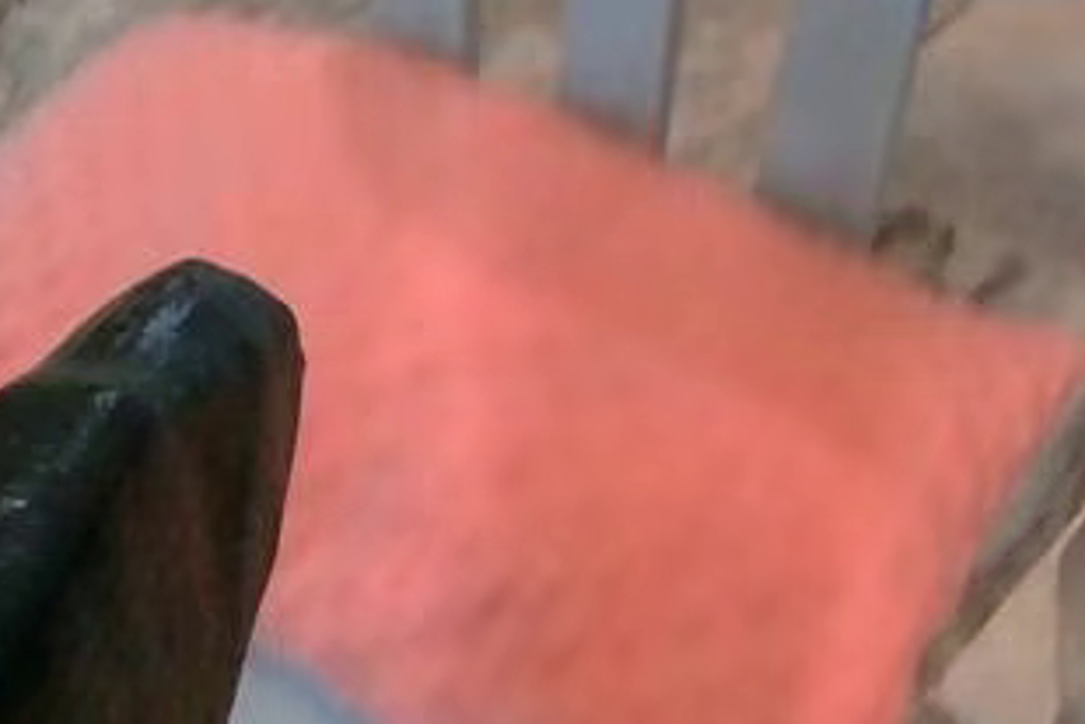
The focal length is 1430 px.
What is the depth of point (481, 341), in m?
0.449
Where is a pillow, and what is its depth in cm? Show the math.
Pixel: (474, 355)
Edges: (318, 671), (632, 153)
Span in pixels = sqrt((632 - 318)^2 + (671 - 153)^2) = 606 px
Actual span: about 20.3 cm
Depth = focal length * actual span / span in pixels = 1430 * 20.3 / 606 = 47.9 cm
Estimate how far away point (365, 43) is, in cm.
56.1
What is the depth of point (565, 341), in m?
0.449
